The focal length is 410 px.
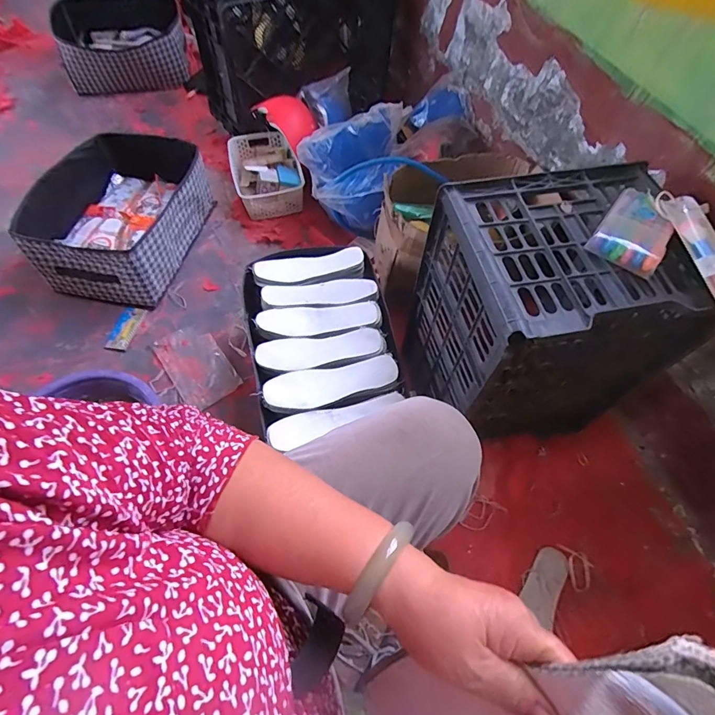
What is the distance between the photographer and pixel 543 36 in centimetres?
87.0

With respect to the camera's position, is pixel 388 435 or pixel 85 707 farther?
pixel 388 435

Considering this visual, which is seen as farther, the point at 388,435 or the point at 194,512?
the point at 388,435

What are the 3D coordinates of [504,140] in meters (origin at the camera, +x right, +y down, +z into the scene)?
(0.379, -0.560, 1.067)

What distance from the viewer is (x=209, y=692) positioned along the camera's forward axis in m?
0.197

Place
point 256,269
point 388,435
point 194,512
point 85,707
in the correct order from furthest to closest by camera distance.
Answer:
point 256,269, point 388,435, point 194,512, point 85,707

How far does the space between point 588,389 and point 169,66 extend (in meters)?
1.645

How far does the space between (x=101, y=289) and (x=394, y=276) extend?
740 millimetres

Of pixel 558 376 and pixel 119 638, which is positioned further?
pixel 558 376

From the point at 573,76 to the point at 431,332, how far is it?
0.594m

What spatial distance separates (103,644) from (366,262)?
805 millimetres

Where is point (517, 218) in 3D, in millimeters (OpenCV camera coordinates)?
(224, -194, 579)

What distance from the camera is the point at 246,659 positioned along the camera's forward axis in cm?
22.1

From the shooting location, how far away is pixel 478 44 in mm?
1067

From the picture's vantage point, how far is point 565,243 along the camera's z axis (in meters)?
0.558

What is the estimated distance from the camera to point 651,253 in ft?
1.704

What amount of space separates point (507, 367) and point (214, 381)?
0.661 m

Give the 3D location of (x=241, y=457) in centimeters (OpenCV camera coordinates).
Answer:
(-8.9, 7.6, 31.7)

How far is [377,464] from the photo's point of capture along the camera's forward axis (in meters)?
0.410

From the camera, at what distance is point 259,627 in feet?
0.799

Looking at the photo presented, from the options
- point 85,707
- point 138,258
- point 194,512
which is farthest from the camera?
point 138,258

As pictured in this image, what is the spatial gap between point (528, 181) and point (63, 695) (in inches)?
27.48

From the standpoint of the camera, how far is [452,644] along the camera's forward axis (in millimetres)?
231
